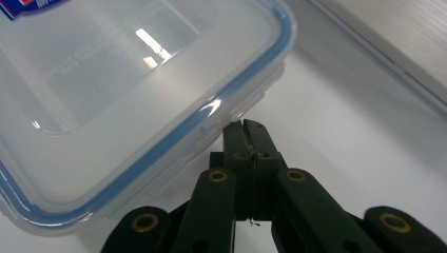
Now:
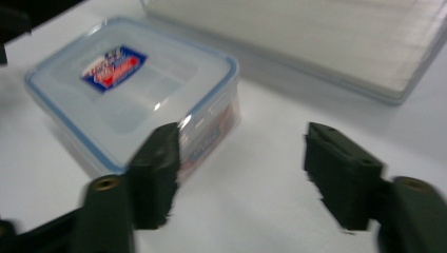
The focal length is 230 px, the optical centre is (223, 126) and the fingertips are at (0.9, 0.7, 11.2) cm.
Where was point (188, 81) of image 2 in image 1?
[207, 32]
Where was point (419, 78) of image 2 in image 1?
out of view
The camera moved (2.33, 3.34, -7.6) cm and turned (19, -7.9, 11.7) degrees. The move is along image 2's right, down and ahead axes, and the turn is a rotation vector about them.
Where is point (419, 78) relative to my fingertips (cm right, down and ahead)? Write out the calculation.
Match in image 1: out of view, so can't triangulate
Depth by eye ≈ 21.1 cm
Right of the camera ≈ 18.2 cm
Down from the camera ≈ -4.4 cm
From the fingertips = (right, down, depth) − fingertips = (18.2, -4.4, 21.1) − (0.9, 0.7, 11.2) = (17.3, -5.1, 9.9) cm
Is that point where the fingertips would close? no
